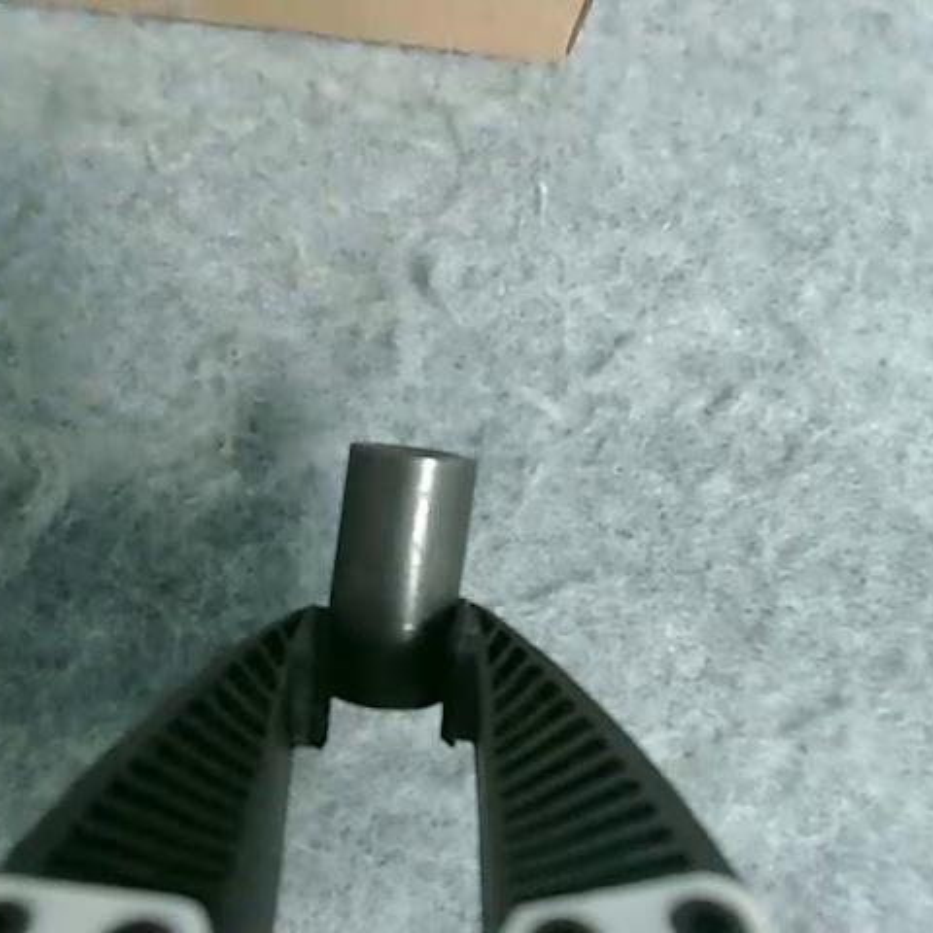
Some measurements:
What's the depth to the dark sleeve? Reply in plain English.
Answer:
Estimated at 12.1 cm.
What's the grasp width for the dark sleeve? Reply in plain English.
Answer:
Approximately 1.8 cm.
how long is the dark sleeve
Reply in plain English.
Answer:
I'd say 3.7 cm.
